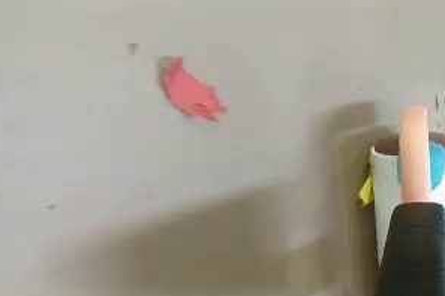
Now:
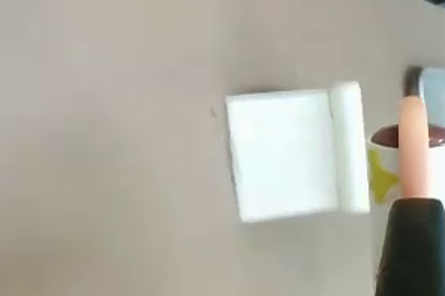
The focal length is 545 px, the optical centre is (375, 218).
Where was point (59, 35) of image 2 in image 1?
out of view
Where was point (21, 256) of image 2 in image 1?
out of view
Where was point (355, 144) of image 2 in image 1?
out of view
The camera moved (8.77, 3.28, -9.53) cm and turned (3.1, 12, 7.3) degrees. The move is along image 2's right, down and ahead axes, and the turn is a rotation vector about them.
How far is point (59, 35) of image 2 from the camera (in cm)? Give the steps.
In image 1: out of view, so can't triangulate
Depth by eye ≈ 27.1 cm
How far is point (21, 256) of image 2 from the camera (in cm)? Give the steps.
In image 1: out of view, so can't triangulate
Depth by eye ≈ 25.5 cm
